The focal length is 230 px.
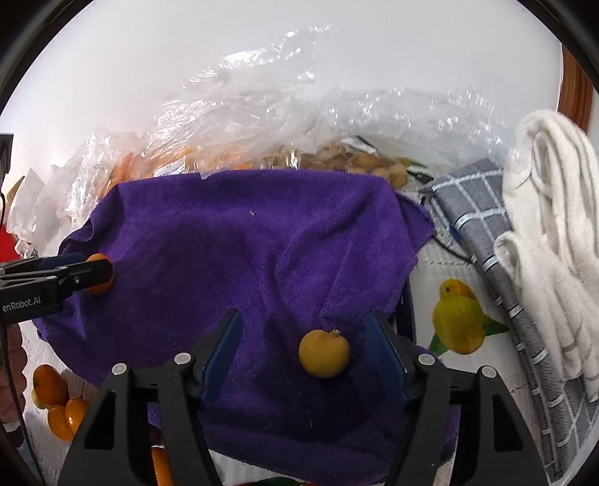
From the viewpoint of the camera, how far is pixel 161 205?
0.219 meters

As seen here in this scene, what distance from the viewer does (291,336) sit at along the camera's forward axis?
132mm

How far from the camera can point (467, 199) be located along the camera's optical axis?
6.52 inches

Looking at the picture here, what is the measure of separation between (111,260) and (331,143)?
0.262 meters

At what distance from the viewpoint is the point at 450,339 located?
129mm

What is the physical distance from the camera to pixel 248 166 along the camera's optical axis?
0.692ft

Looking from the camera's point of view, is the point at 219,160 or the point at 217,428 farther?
the point at 219,160

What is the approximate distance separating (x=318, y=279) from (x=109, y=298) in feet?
0.619

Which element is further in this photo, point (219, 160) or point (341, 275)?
point (219, 160)

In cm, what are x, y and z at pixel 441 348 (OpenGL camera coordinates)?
(9.2, -6.4, -12.6)

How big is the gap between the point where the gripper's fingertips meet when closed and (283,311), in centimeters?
2.0

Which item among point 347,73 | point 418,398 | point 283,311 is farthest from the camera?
point 347,73

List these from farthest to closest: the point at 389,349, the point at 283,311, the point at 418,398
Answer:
the point at 283,311
the point at 389,349
the point at 418,398

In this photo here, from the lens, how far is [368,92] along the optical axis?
16.5 cm

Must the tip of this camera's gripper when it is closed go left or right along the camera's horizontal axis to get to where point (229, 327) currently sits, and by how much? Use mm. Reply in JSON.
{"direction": "left", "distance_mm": 33}

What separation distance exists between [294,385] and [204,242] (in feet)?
0.454

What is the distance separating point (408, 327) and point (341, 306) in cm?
4.4

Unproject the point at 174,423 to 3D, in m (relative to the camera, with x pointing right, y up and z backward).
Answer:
(-0.035, -0.046, -0.042)

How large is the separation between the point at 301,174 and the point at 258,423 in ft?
0.622

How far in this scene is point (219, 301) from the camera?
15.2 centimetres

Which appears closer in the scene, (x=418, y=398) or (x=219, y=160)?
(x=418, y=398)

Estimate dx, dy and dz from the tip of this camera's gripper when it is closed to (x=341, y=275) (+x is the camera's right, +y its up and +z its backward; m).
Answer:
(0.024, 0.022, -0.027)

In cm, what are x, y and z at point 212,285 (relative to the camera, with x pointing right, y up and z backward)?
(-6.8, -2.3, -16.1)

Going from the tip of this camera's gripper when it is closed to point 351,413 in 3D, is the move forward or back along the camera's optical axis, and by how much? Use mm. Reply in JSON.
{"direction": "back", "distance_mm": 28}

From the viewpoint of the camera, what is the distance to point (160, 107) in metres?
0.242

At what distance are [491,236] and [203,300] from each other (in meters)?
0.232

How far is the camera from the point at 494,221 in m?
0.151
